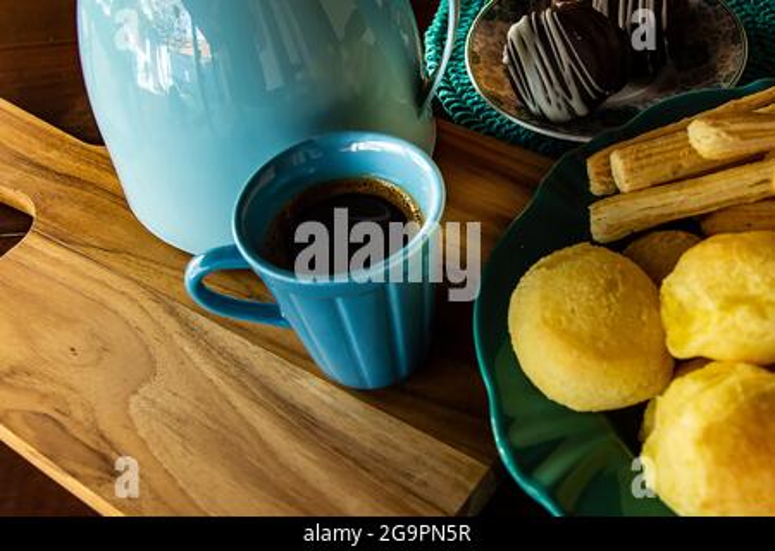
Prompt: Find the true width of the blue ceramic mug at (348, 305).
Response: 8.8 cm.

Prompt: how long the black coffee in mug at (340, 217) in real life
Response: 5.6 cm.

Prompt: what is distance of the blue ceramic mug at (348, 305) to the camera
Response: 44.7 cm.

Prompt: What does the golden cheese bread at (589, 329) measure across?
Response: 5.8 cm.

